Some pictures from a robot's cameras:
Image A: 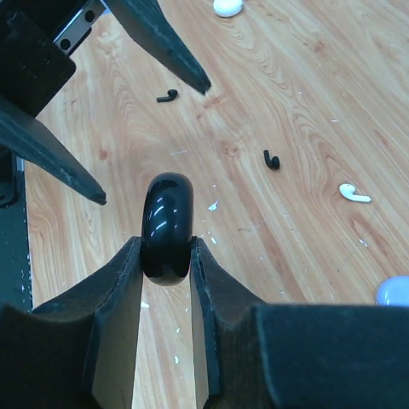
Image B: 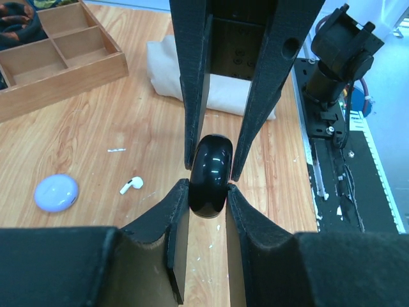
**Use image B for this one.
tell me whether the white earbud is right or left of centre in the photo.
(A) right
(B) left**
B

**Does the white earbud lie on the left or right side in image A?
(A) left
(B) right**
B

